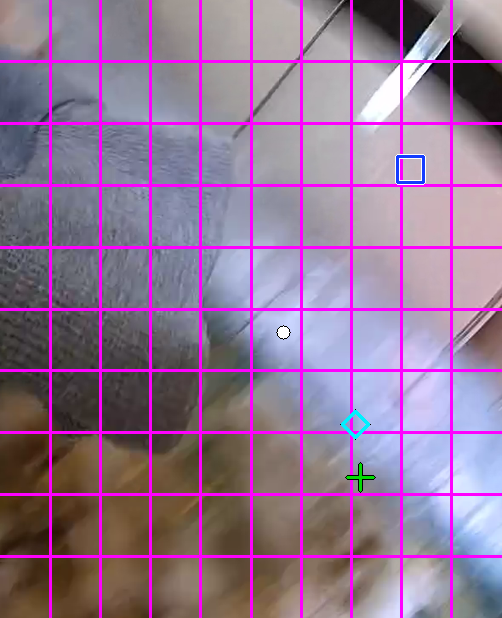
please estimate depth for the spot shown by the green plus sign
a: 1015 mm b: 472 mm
b: 472 mm
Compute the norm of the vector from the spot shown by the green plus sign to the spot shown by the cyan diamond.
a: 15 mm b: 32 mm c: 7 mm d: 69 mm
d: 69 mm
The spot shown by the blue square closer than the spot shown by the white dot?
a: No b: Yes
a: No
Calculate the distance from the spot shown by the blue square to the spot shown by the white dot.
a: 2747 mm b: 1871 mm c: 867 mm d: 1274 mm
d: 1274 mm
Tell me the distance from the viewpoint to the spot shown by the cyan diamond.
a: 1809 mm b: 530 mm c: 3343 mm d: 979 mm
b: 530 mm
